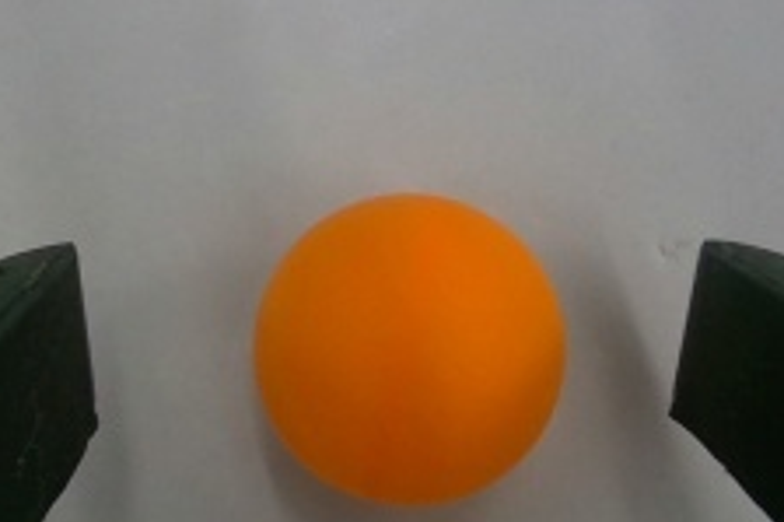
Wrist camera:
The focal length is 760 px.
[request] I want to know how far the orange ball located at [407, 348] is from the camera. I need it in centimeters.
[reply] Estimated at 8.7 centimeters.
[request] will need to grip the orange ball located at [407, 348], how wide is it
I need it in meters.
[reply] Best guess: 0.039 meters.
